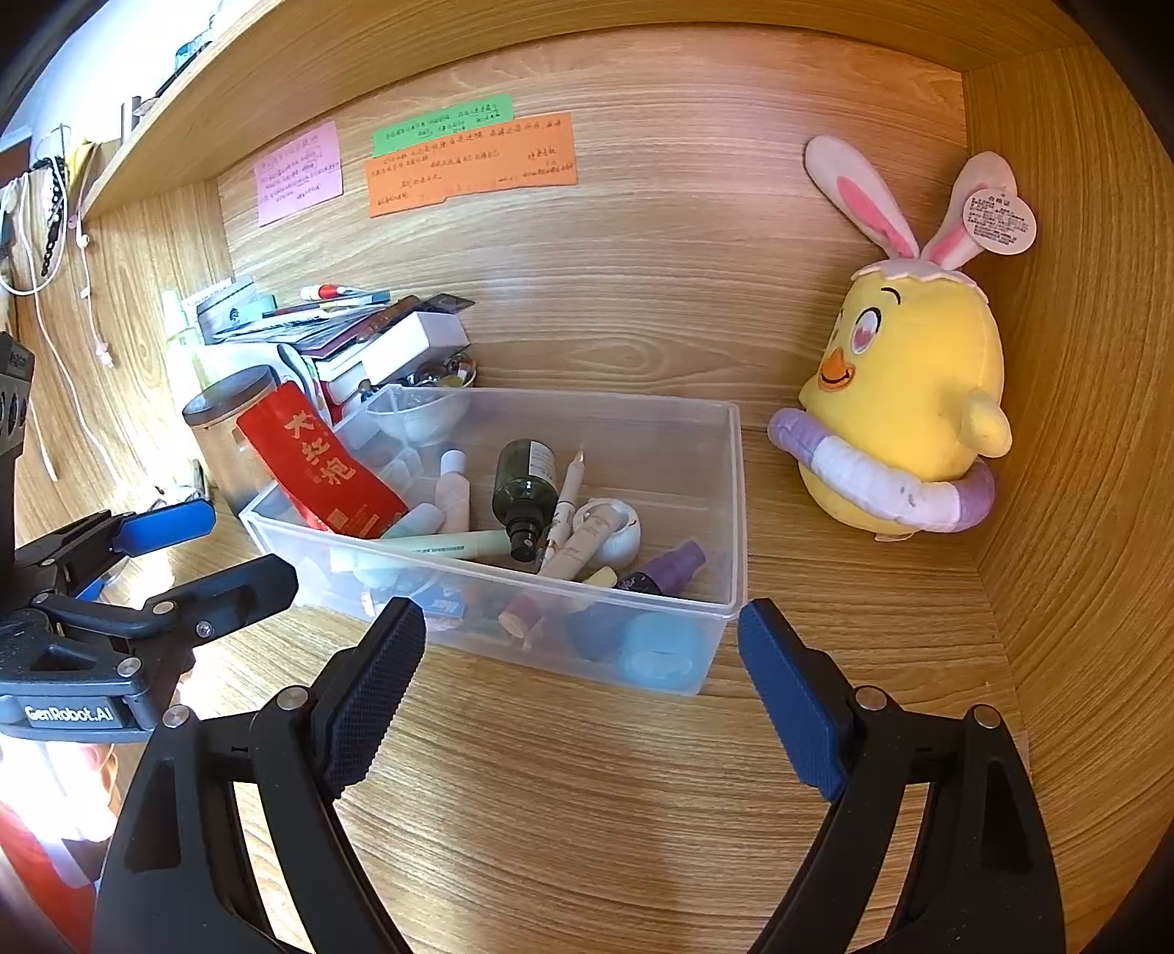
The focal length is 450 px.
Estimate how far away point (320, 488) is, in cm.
24.3
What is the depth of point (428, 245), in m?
0.357
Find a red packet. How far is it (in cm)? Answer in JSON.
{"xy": [323, 470], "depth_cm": 25.1}
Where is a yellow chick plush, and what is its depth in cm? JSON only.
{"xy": [910, 412], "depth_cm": 18.5}
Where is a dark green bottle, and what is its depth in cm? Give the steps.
Location: (525, 485)
Edges: (492, 496), (556, 506)
Size in pixels = √((556 − 492)² + (506 − 496)²) = 65 px
Physical size ≈ 3.8 cm
Depth = focal length × physical size ÷ size in pixels = 450 × 3.8 ÷ 65 = 26.3 cm
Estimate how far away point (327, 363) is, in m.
0.334
